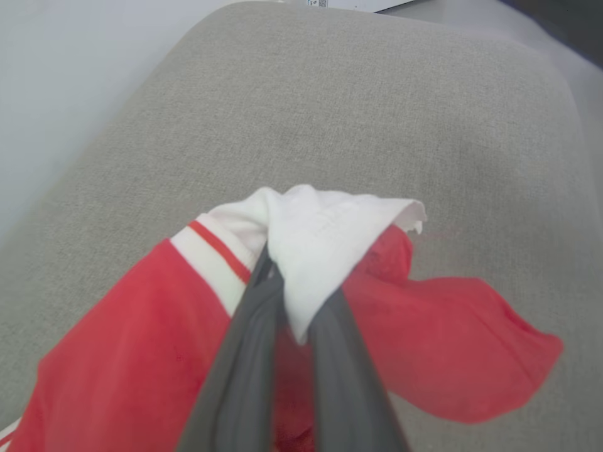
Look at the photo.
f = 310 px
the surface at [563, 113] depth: 31.7 centimeters.
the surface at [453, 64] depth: 35.2 centimeters.
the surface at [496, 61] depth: 35.6 centimeters.
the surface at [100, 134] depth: 33.7 centimeters.
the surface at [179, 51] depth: 40.6 centimeters.
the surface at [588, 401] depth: 19.3 centimeters.
